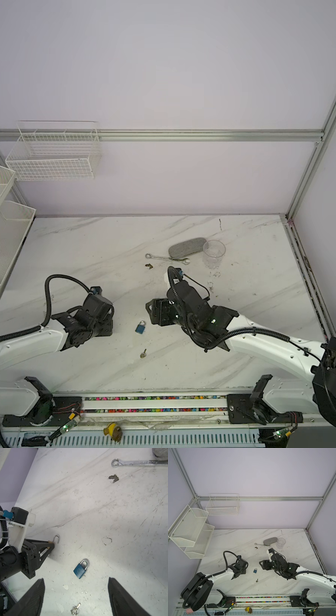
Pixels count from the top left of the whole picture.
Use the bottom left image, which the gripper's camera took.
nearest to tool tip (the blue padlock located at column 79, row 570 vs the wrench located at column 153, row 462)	the blue padlock
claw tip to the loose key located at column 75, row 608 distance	17.6 centimetres
